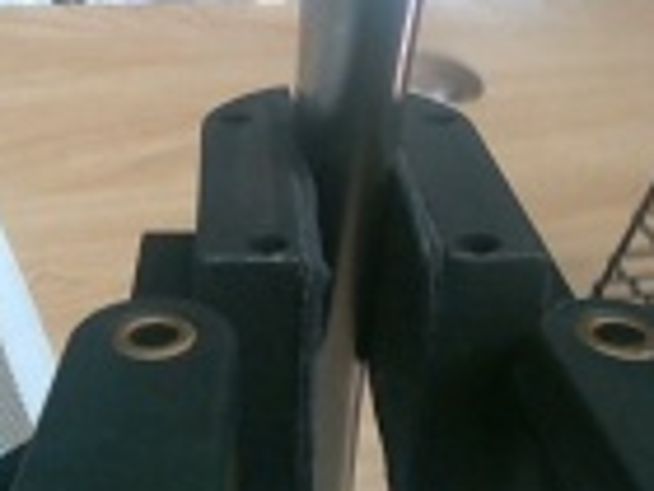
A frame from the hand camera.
the point at <362, 170> vs the point at <455, 7> closest: the point at <362, 170>
depth reading for the point at <497, 240>: 8 cm
the point at <203, 343> / the point at <455, 7> distance: 56 cm
the point at <137, 339> depth from viewpoint: 7 cm
